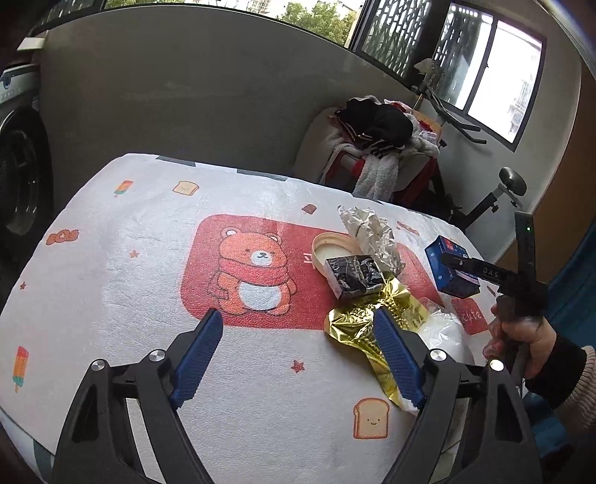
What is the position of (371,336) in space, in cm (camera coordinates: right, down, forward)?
(7.8, 9.2, 21.6)

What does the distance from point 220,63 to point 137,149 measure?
0.509 meters

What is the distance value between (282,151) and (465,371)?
1.269 meters

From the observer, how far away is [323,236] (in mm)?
331

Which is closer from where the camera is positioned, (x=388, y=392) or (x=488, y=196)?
(x=388, y=392)

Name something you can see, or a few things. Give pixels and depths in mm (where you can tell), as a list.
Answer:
- crumpled paper [373, 235]
- white plastic bag [443, 331]: 164 mm
- washing machine [19, 168]
- gold wrapper [365, 324]: 222 mm
- exercise bike [501, 190]
- round lid [324, 250]: 326 mm

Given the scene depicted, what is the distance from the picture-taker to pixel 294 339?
21.1 centimetres

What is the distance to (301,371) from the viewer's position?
0.188 metres

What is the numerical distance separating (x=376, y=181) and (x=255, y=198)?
686mm

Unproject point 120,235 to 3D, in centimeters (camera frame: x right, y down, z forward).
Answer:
(-22.4, -1.6, 23.0)

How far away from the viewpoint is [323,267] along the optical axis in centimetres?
26.8

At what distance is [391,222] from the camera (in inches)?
18.33

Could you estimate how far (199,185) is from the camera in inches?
14.25

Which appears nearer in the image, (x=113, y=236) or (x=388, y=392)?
(x=388, y=392)

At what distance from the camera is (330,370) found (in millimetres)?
195

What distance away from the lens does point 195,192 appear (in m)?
0.344

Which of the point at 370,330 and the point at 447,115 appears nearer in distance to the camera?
the point at 370,330

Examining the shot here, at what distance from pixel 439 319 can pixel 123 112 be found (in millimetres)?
1101
